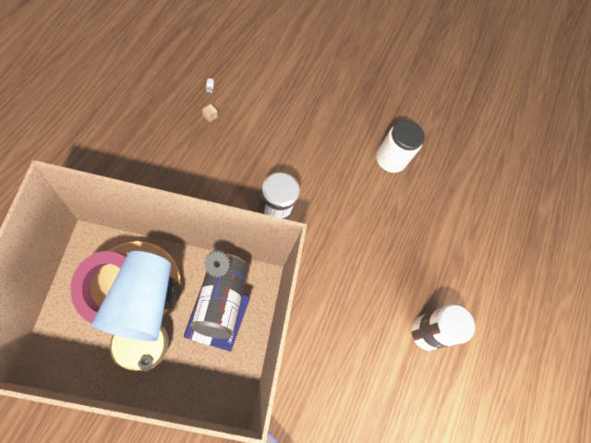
Operator: Camera distance of the cup located at (136,298)?
Robot: approx. 611 millimeters
Operator: What's the length of the vector from point (4,331) to the cup located at (136,298)?
Robot: approx. 229 millimeters
Operator: What distance separates point (140,396) from the camera?
Robot: approx. 756 millimeters
Operator: What's the camera's distance to the gear located at (221,259)?
Robot: approx. 702 millimeters
Operator: I'd like to know the distance between the gear located at (221,259) and the can located at (443,328).
Robot: approx. 382 millimeters
